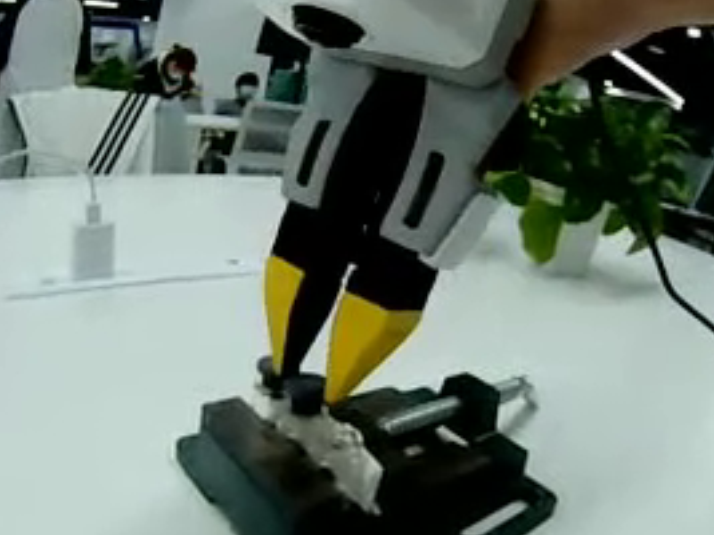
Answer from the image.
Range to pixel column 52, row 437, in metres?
0.256 metres
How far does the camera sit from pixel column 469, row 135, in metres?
0.177 metres
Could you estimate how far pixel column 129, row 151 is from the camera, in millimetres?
1104 millimetres
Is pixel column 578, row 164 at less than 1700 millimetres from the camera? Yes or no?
Yes
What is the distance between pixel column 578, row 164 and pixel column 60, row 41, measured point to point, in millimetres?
2023 millimetres
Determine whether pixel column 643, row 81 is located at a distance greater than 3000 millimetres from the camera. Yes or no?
Yes
